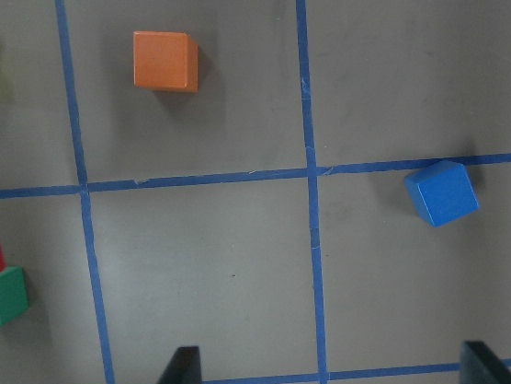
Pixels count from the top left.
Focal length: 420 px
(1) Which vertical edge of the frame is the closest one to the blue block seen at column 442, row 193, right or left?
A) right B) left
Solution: A
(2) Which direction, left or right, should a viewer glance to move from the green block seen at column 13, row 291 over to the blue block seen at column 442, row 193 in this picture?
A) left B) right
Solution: B
